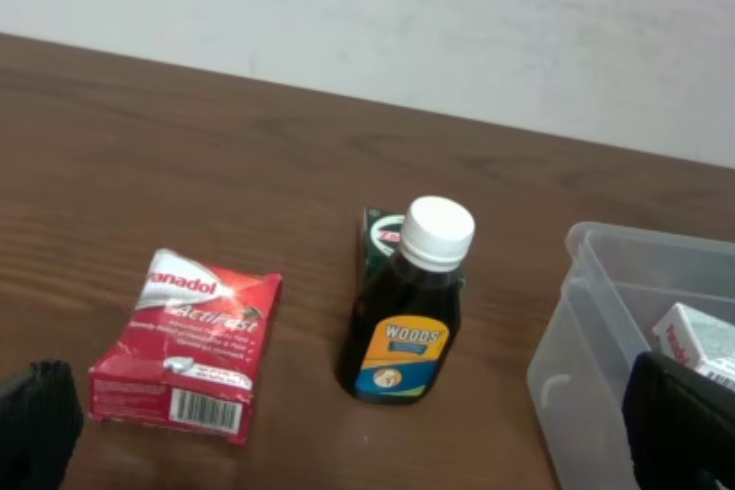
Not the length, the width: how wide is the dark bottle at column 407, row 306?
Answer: About 4.7 centimetres.
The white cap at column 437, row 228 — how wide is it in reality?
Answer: I'd estimate 2.9 centimetres.
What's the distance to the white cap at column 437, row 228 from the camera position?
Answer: The depth is 24.5 centimetres.
